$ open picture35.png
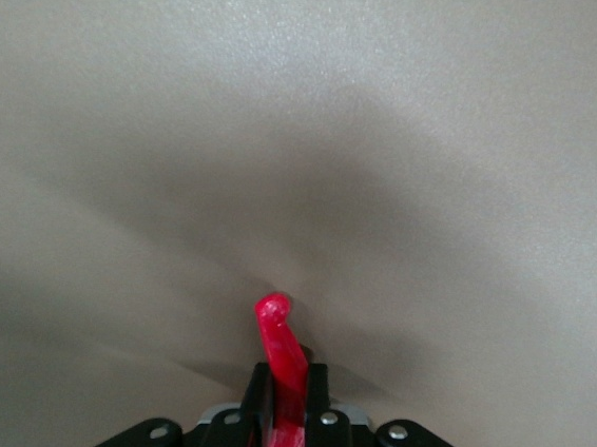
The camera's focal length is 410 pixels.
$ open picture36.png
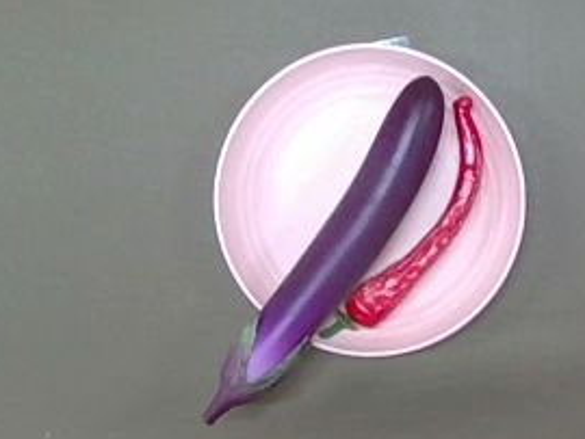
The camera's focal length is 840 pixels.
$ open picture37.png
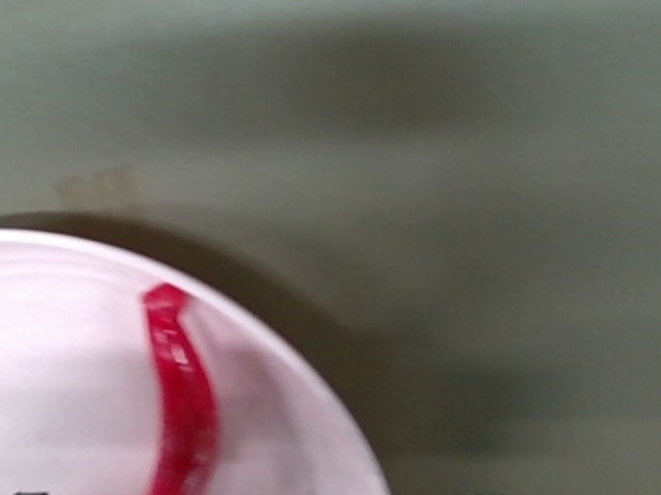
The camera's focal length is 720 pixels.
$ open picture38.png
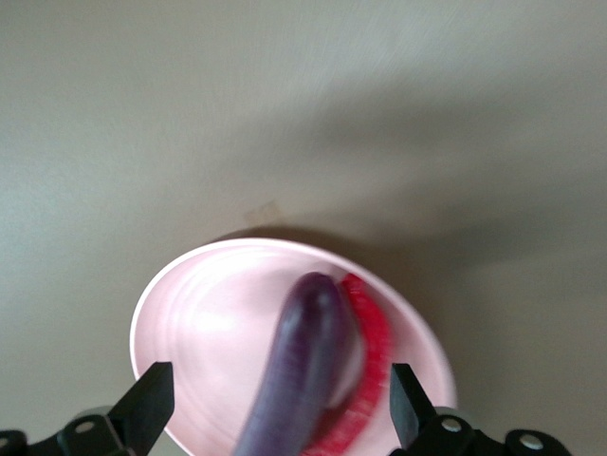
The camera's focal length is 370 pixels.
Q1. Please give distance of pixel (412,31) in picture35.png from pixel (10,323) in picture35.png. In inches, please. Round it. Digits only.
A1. 7

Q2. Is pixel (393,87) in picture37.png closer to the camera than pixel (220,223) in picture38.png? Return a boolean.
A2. true

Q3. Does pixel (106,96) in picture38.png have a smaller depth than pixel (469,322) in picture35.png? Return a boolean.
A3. false

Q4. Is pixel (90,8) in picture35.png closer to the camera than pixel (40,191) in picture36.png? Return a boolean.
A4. true

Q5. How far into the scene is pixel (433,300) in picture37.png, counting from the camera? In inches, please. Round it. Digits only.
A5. 8

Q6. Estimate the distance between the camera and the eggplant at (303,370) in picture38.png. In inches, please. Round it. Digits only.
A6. 7

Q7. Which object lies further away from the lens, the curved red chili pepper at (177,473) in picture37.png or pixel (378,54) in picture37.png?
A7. curved red chili pepper at (177,473) in picture37.png

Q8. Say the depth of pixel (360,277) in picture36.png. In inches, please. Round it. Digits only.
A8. 21

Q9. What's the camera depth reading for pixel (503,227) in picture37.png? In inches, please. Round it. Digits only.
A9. 8

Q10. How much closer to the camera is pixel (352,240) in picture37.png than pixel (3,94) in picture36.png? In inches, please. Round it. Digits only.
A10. 16

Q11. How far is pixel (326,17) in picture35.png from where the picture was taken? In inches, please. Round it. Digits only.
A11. 5

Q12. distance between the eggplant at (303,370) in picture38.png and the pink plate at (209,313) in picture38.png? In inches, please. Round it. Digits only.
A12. 3

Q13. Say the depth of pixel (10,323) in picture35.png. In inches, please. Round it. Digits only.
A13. 6

